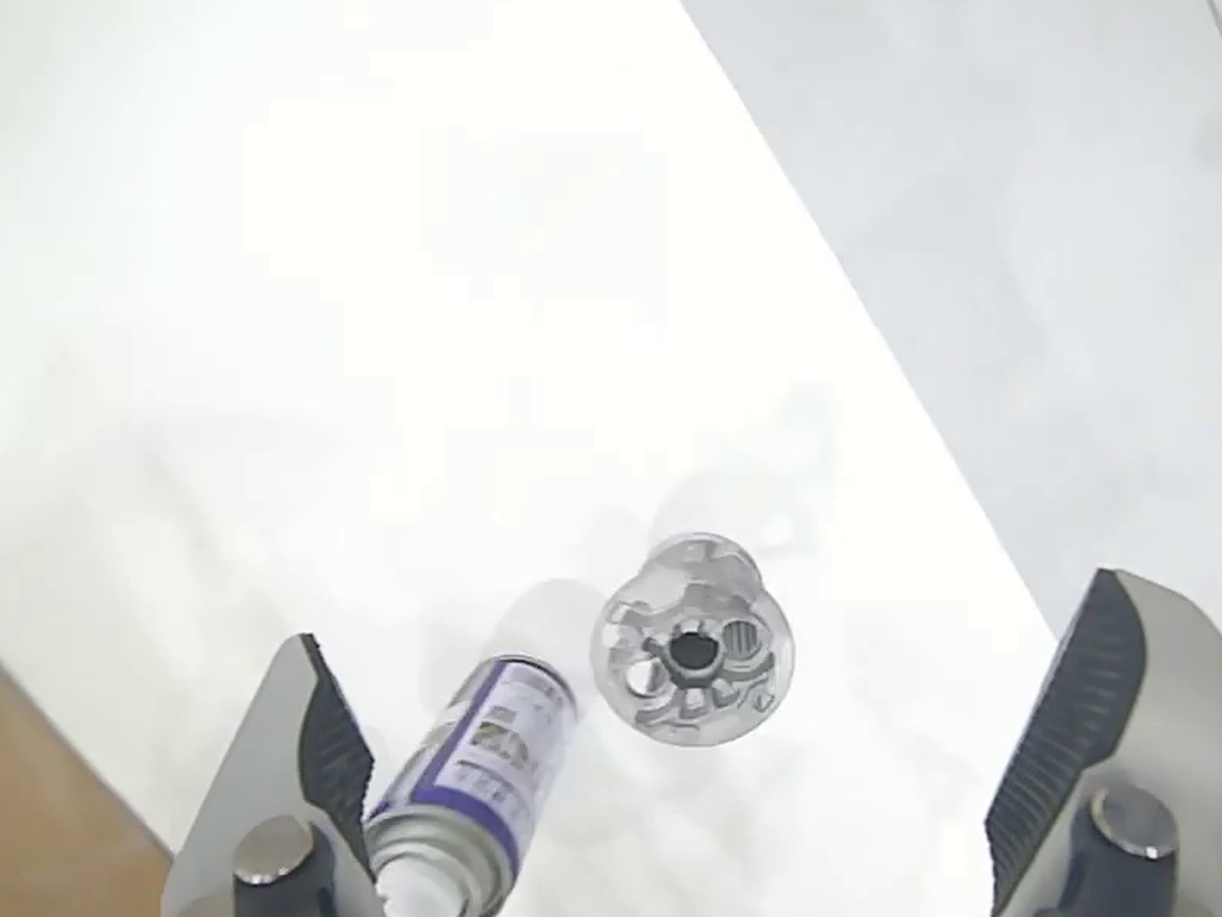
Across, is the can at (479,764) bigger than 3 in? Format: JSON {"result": false}
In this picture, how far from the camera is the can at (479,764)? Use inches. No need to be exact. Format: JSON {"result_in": 8}
